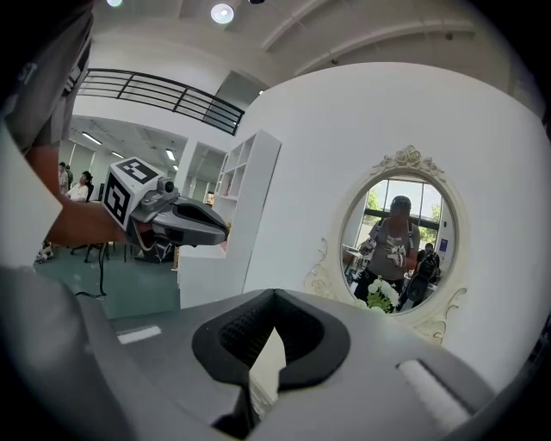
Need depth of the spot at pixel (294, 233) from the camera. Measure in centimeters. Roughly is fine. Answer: 83
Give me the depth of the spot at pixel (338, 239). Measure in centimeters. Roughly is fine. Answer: 56
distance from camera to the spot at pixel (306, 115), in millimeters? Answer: 915
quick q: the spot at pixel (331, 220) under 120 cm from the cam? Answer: Yes
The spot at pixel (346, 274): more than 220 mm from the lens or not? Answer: Yes
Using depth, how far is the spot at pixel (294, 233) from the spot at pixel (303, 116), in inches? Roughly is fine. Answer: 40
